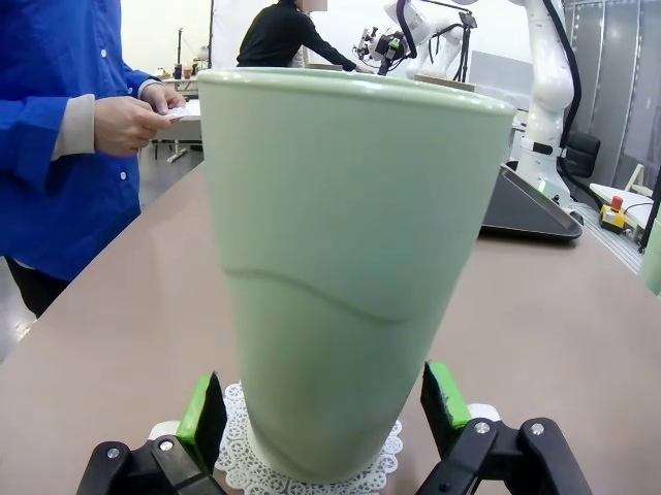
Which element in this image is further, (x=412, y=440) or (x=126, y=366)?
(x=126, y=366)

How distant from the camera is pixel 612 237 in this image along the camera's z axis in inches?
33.54

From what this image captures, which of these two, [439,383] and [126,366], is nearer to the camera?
[439,383]

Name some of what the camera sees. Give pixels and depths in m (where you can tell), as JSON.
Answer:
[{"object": "cup", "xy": [351, 268]}, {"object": "coaster", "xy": [248, 458], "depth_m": 0.152}]

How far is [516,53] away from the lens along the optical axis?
266.0cm

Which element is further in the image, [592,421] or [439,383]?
[592,421]

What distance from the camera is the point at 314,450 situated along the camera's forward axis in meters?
0.123

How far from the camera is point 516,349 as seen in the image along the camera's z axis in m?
0.232

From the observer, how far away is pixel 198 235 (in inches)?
14.07

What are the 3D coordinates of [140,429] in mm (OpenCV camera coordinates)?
(-92, 87, 159)

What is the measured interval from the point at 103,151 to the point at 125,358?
1.237 ft

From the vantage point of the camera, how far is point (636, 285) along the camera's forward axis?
32.0cm

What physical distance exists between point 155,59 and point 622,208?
14.774 ft

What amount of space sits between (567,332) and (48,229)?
64.1cm

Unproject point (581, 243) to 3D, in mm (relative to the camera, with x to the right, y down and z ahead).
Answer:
(332, -15, 404)

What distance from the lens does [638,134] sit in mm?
2175

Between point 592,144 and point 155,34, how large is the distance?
454.1 cm

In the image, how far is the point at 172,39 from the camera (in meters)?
3.522
